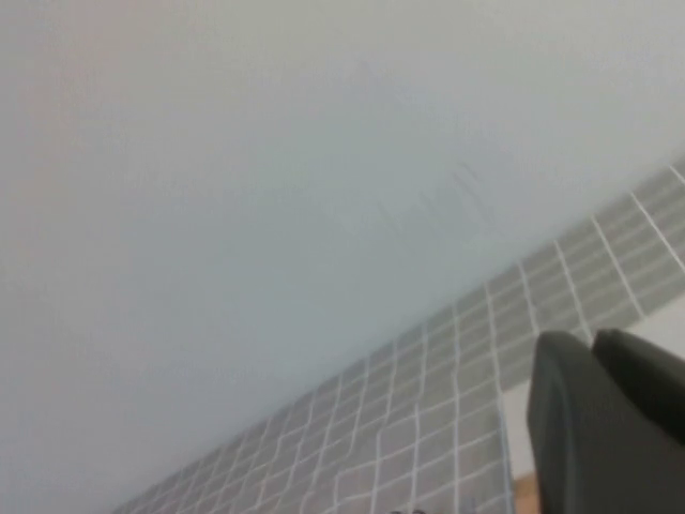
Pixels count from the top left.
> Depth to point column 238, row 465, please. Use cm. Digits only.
89.4
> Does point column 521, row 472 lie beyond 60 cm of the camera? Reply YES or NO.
NO
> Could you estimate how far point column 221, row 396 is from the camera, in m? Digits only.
0.951
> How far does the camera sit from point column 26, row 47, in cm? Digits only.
74.1
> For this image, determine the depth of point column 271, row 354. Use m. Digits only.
0.905
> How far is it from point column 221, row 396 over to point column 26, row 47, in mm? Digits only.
522
